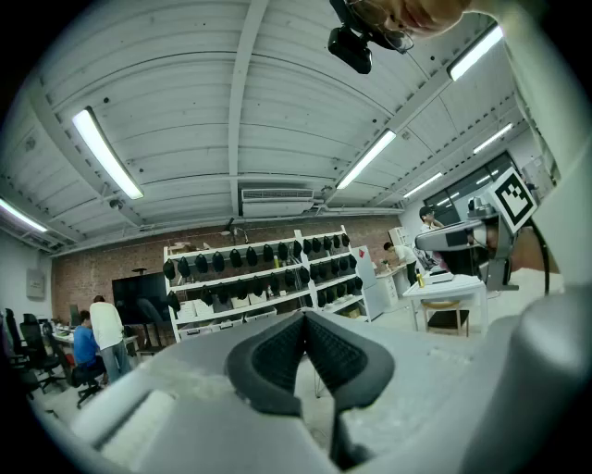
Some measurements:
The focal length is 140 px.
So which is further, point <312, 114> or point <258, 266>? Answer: Point <258, 266>.
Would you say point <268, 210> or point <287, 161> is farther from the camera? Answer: Point <268, 210>.
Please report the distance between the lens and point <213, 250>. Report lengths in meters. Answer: About 1.73 m.
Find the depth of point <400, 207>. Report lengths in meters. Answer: About 4.46 m.
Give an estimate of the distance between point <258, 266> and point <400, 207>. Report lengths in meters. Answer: About 5.22 m.
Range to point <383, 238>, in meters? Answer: About 4.00 m.
